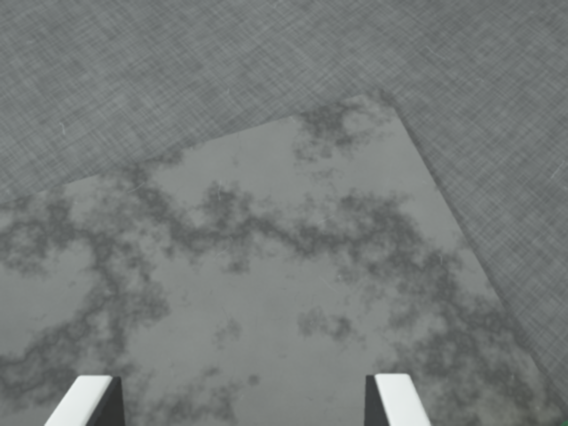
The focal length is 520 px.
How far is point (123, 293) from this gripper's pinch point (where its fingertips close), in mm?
107

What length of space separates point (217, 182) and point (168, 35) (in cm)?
9.4

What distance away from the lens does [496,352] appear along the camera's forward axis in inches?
8.58

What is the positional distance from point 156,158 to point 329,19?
0.12 meters

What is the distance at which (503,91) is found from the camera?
275 millimetres

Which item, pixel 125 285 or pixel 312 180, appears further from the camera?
pixel 312 180

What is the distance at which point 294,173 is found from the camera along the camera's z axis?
0.25m

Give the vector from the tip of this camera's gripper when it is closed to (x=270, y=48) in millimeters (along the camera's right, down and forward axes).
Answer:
(3, -136, 148)

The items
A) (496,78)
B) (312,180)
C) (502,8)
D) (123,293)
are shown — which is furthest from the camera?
(502,8)

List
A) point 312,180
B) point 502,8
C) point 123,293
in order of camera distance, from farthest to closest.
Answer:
1. point 502,8
2. point 312,180
3. point 123,293

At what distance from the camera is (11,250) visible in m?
0.23

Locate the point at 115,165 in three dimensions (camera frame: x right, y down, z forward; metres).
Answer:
(-0.080, -0.022, 0.248)

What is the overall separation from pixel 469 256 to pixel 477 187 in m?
0.04

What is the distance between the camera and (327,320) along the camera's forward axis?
22.0cm

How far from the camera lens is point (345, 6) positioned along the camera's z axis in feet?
0.96

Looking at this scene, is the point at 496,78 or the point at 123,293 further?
the point at 496,78

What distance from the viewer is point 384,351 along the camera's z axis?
0.22m

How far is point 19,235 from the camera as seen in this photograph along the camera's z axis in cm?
22.9

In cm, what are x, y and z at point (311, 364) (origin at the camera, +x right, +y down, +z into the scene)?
(1.1, 6.2, 21.3)

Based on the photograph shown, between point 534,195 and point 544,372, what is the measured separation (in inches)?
3.25

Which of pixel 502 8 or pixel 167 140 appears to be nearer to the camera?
pixel 167 140

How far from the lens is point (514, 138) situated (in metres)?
0.26

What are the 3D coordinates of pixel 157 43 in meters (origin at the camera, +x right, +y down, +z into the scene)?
(-0.067, -0.090, 0.278)

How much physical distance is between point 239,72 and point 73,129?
0.09 m

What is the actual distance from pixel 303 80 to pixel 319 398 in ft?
0.51

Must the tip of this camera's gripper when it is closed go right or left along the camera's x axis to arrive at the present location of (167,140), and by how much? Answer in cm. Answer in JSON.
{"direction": "left", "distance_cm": 4.7}
